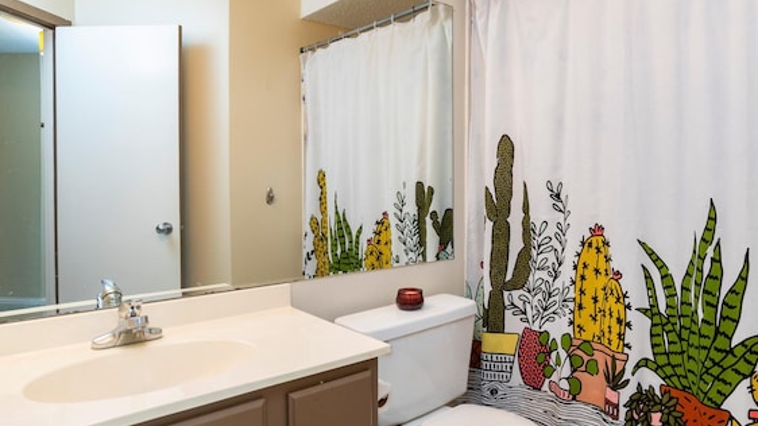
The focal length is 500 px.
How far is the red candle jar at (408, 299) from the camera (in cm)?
181.3
